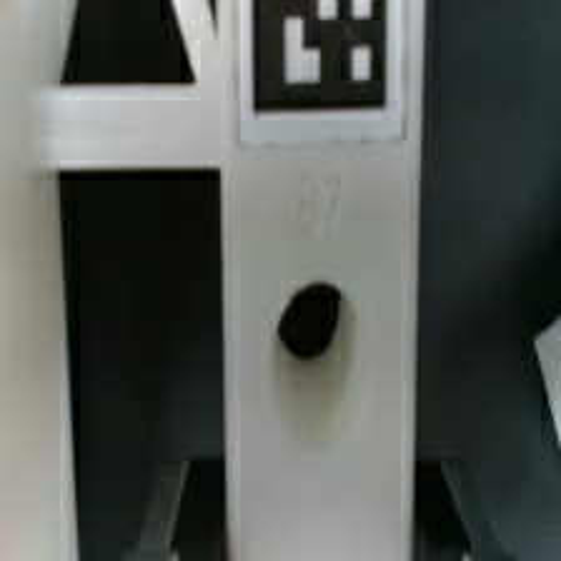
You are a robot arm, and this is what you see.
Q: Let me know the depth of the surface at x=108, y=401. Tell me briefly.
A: Estimated at 9.3cm.
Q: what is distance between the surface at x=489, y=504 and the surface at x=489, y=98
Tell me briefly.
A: Approximately 5.2cm.
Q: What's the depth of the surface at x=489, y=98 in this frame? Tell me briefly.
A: Depth: 8.6cm.
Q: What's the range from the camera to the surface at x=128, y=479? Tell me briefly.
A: 9.4cm from the camera.
